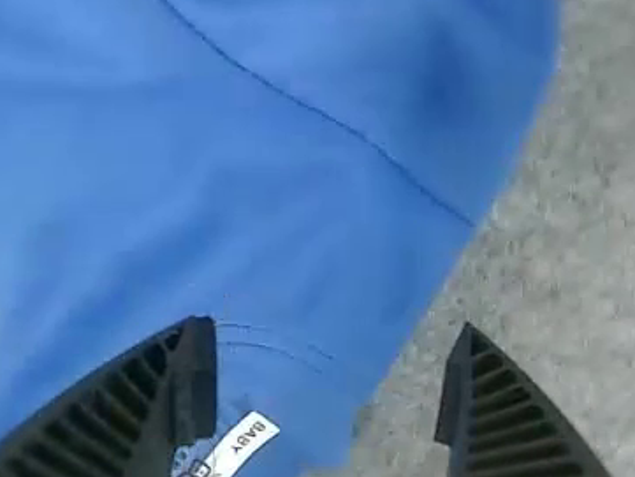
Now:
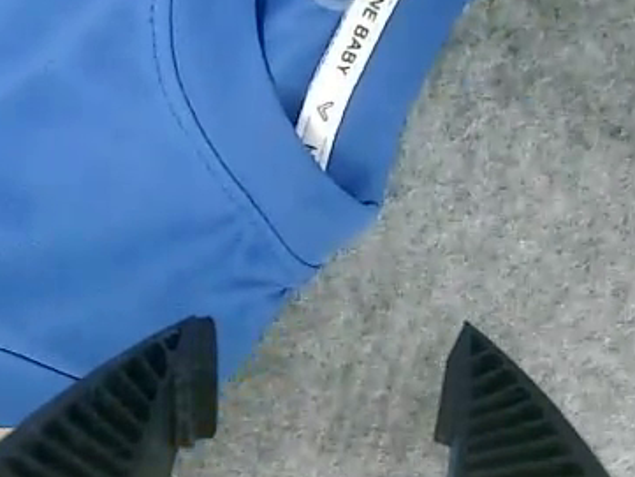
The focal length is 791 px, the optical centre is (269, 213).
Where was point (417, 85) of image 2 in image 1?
out of view
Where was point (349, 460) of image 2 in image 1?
out of view
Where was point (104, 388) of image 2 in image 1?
on the gripper
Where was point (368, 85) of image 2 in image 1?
out of view
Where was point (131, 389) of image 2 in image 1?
on the gripper
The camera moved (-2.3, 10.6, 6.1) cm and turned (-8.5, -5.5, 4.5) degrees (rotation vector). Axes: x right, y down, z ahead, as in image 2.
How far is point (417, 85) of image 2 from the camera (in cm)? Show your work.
Same point in image 1: out of view, so can't triangulate
Depth by eye ≈ 19.7 cm
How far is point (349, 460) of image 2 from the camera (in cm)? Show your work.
Same point in image 1: out of view, so can't triangulate
Depth by eye ≈ 23.6 cm
